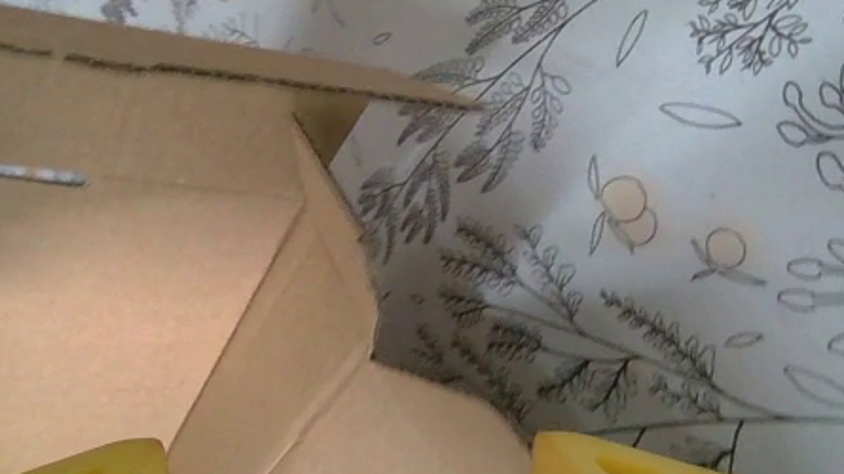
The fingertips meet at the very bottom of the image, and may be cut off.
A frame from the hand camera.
The along-axis distance from the fingertips to the box @ (29, 237) works out to 7.6 cm.
The left-right offset of the box @ (29, 237) with respect to the end effector is 7.0 cm left.
